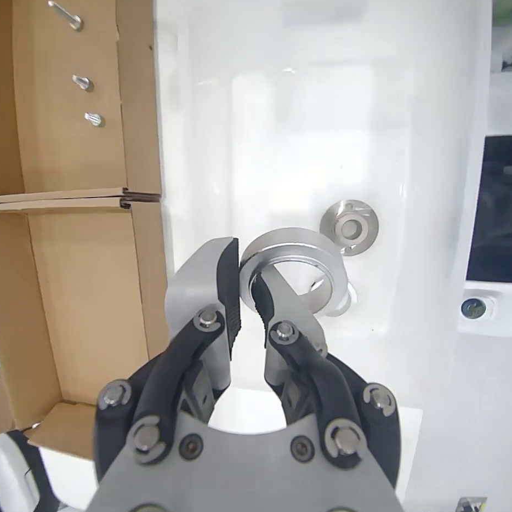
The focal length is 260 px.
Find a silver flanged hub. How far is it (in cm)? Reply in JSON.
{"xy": [351, 223], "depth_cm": 24.6}
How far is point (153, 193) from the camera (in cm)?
27.9
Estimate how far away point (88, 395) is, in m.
0.384
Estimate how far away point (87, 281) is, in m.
0.342
